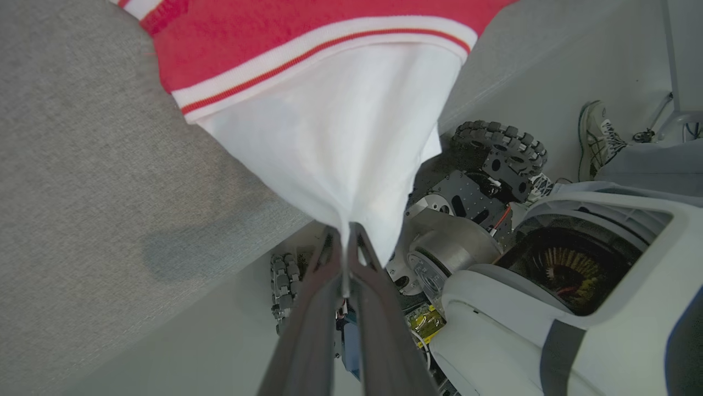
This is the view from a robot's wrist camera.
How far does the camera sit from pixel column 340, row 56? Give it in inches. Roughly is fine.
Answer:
approximately 5 inches
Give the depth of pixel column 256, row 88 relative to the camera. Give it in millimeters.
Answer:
approximately 139 millimeters
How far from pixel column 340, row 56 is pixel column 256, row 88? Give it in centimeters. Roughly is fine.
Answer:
approximately 5 centimeters
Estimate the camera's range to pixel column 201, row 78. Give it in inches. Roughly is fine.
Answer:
approximately 5 inches
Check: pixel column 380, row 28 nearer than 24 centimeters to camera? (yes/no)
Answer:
yes
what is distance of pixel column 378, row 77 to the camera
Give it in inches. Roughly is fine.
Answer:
approximately 5 inches
